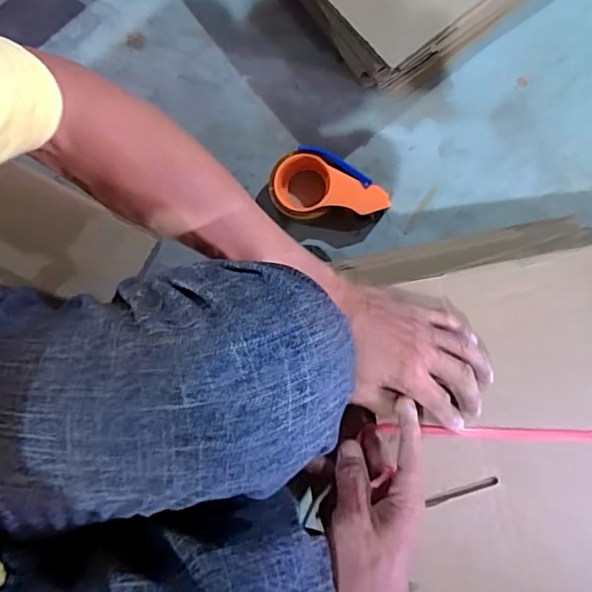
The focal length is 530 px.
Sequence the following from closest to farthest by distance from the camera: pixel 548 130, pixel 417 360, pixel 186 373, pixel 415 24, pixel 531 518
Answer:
1. pixel 186 373
2. pixel 417 360
3. pixel 531 518
4. pixel 415 24
5. pixel 548 130

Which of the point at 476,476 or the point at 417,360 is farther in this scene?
the point at 476,476

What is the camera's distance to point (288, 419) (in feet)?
0.81

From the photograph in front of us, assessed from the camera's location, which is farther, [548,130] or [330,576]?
[548,130]

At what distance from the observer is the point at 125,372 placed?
0.866ft

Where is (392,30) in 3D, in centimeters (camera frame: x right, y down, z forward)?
(11.7, -32.3, 58.5)

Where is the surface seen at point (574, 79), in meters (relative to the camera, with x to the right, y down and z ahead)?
(0.409, -0.317, 0.704)

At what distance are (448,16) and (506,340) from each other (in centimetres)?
38.2

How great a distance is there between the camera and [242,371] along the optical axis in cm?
24.0

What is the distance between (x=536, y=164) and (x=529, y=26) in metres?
0.21

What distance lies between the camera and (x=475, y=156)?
2.357 feet

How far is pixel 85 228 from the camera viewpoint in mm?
616

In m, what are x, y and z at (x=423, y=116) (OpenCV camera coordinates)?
(0.185, -0.261, 0.719)

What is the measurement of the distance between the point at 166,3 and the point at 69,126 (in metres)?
0.49

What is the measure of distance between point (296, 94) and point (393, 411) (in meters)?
0.48

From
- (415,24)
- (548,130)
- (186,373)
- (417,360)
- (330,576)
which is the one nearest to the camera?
(186,373)

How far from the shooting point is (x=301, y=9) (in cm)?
71.8

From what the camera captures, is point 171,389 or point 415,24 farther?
point 415,24

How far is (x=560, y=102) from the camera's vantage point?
708 millimetres

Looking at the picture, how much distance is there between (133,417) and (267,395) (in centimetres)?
6.4

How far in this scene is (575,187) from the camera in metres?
0.71

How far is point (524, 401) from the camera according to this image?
0.51 meters

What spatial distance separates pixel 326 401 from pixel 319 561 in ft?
0.52
